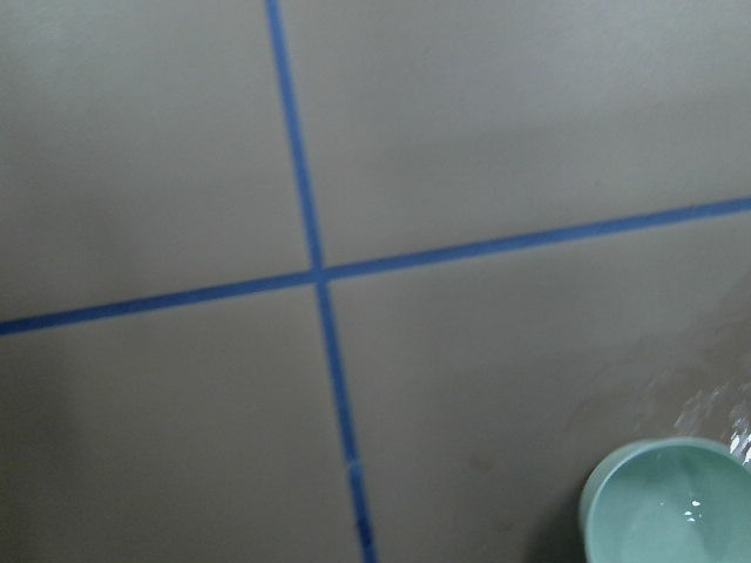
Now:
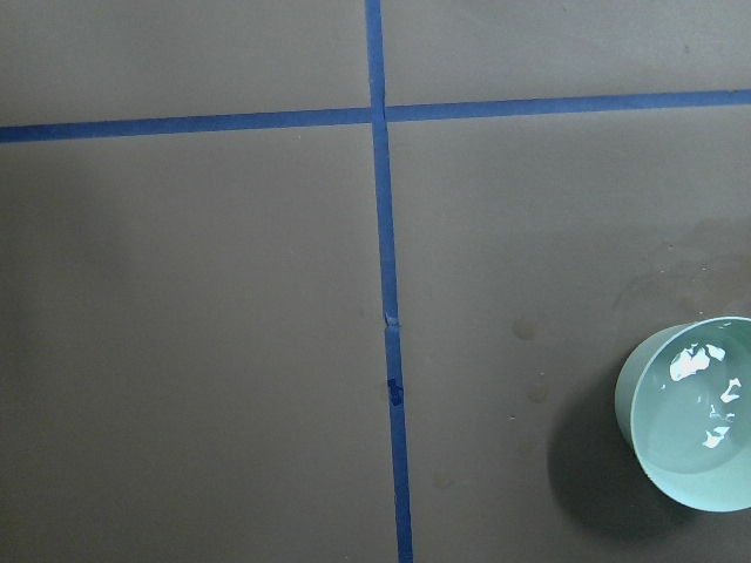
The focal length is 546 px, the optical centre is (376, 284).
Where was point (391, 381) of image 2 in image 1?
[359, 523]
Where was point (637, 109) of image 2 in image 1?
[560, 242]
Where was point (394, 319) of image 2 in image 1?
[356, 463]
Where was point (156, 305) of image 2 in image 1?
[131, 473]
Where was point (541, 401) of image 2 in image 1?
[507, 532]
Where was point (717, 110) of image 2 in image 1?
[638, 233]
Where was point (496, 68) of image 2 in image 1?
[423, 222]
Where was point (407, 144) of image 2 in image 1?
[349, 299]
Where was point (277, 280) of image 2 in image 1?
[240, 439]
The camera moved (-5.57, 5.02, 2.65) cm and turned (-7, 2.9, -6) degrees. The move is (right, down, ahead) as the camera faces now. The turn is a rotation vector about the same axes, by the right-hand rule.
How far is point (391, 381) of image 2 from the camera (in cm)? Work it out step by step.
Match in image 1: (359, 523)
Lens distortion: small
Corrected for the turn = (359, 523) rotated by (7, -2.9, 6) degrees = (312, 444)
Disparity in x = 312 - 391 = -79 px
Pixels from centre = 312 - 376 = -64 px
Depth = (focal length * move right - pixels from centre * move ahead) / disparity = (546 * (-5.57) - (-64) * 2.65) / (-79) = (-3041.22 - (-169.6)) / (-79) = -2871.62 / (-79) = 36.3 cm
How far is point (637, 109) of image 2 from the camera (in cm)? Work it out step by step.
Match in image 1: (560, 242)
Lens distortion: small
Corrected for the turn = (560, 242) rotated by (7, -2.9, 6) degrees = (539, 193)
Disparity in x = 539 - 637 = -98 px
Pixels from centre = 539 - 376 = 163 px
Depth = (focal length * move right - pixels from centre * move ahead) / disparity = (546 * (-5.57) - 163 * 2.65) / (-98) = (-3041.22 - 431.95) / (-98) = -3473.17 / (-98) = 35.4 cm
